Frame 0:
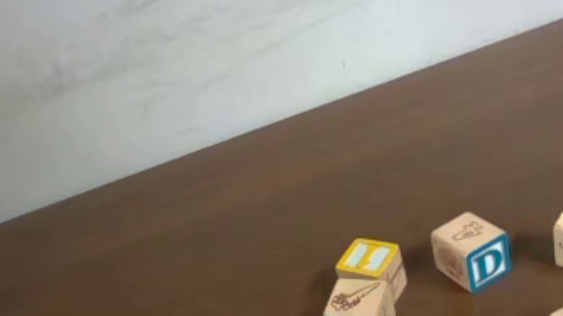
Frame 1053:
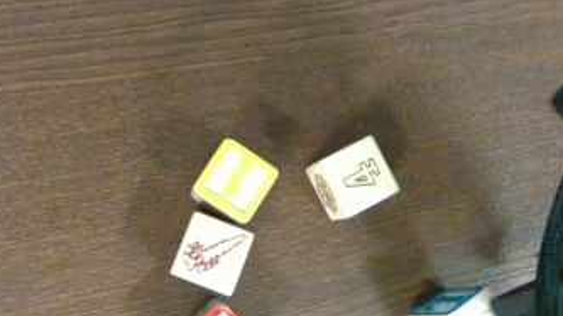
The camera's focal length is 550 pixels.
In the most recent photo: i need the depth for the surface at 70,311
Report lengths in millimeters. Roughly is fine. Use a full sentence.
From the lens, the surface at 70,311 is about 256 mm away.

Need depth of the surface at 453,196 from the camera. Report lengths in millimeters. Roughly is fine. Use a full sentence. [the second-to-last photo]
The surface at 453,196 is at a depth of 416 mm.

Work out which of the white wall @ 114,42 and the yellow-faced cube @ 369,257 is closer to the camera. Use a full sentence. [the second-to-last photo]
From the camera's viewpoint, the closer of the white wall @ 114,42 and the yellow-faced cube @ 369,257 is the yellow-faced cube.

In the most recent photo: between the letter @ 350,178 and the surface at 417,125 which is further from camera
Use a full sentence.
Seen from the camera, of the letter @ 350,178 and the surface at 417,125 the further one is the surface at 417,125.

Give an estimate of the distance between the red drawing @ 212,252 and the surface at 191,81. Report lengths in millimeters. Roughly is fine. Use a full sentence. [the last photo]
The distance of the red drawing @ 212,252 from the surface at 191,81 is about 94 mm.

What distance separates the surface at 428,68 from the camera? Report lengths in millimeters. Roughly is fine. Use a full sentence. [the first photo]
The camera is separated from the surface at 428,68 by 640 mm.

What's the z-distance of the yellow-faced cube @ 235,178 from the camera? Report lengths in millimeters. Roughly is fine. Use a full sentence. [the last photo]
From the lens, the yellow-faced cube @ 235,178 is about 251 mm away.

